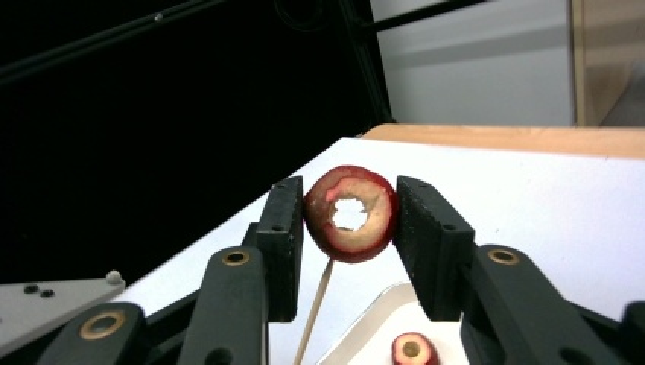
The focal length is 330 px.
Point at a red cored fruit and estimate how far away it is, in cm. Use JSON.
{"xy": [413, 349], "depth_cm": 21.5}
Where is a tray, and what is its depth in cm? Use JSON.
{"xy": [393, 315], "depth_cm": 26.4}
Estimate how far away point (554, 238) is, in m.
0.269
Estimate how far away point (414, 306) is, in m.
0.263
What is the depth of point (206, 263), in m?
0.436
